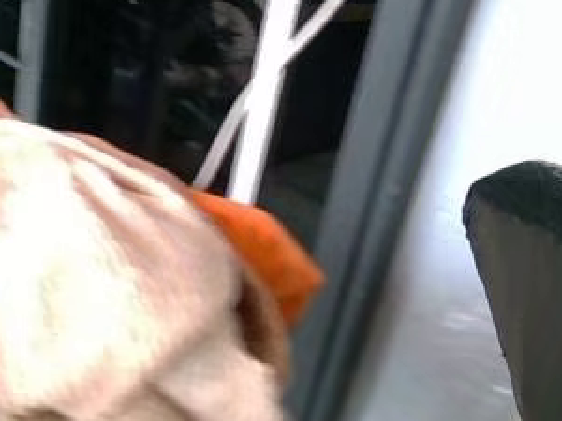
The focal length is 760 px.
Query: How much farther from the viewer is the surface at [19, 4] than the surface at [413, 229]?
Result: 0.344 m.
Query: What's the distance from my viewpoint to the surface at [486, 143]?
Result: 0.882 m.
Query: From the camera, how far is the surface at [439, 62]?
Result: 0.865 m.
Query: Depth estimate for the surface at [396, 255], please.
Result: 0.983 m.
